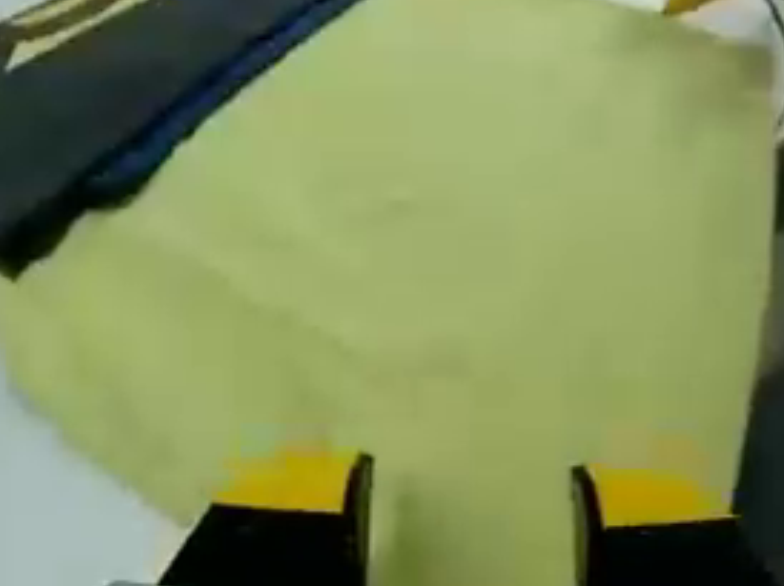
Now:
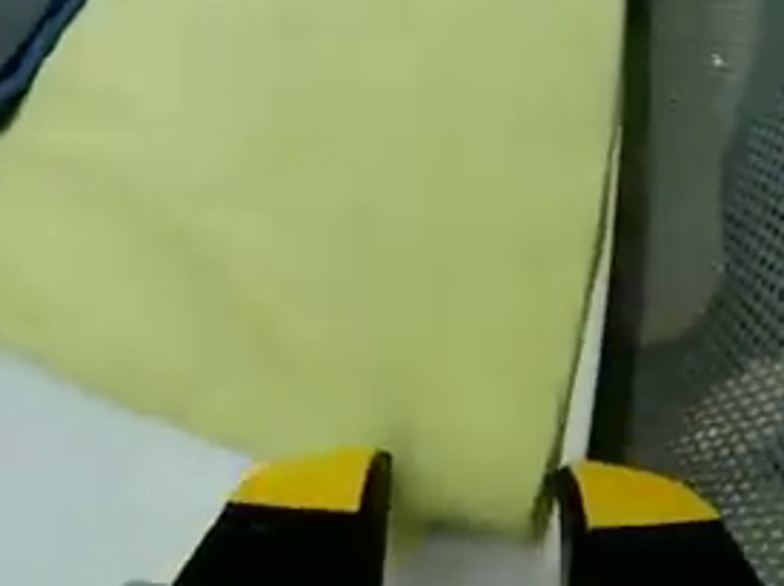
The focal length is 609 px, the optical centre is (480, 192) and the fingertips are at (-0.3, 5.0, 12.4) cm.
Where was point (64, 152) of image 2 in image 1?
[183, 254]
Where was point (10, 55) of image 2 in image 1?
[142, 124]
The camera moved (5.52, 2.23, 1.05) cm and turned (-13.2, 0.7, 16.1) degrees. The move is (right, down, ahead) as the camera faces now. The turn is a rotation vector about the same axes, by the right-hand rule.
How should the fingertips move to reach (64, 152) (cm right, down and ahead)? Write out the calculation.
Match in image 1: (183, 254)
Lens distortion: too large to triangulate
Depth ~ 18.5 cm
Right of the camera ~ -15.3 cm
Down from the camera ~ -1.5 cm
From the fingertips = (right, down, depth) - fingertips = (-15.3, -1.5, 18.5) - (-0.3, 5.0, 12.4) = (-15.0, -6.5, 6.1) cm
Between the fingers? no
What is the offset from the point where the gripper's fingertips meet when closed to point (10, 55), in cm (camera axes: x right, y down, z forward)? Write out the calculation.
Match in image 1: (142, 124)
Lens distortion: too large to triangulate
Depth ~ 20.8 cm
Right of the camera ~ -21.2 cm
Down from the camera ~ -6.2 cm
From the fingertips = (right, down, depth) - fingertips = (-21.2, -6.2, 20.8) - (-0.3, 5.0, 12.4) = (-20.9, -11.2, 8.4) cm
Between the fingers? no
